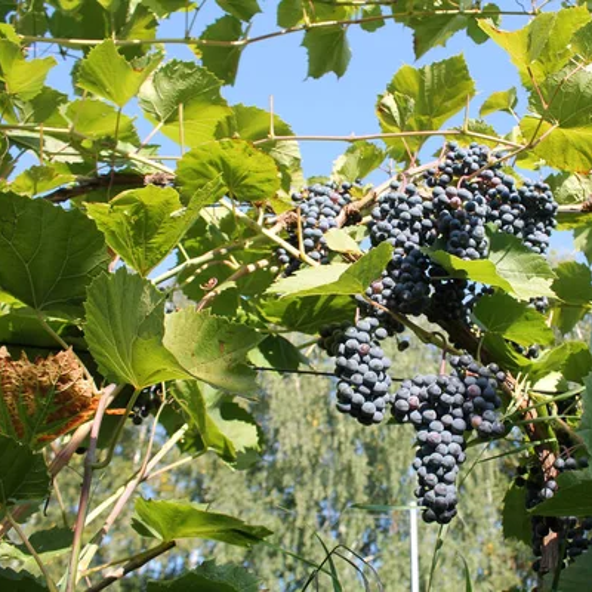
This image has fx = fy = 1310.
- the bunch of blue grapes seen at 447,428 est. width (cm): 8.9
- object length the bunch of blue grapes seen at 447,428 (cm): 13.3
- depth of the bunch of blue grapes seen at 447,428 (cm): 102.6
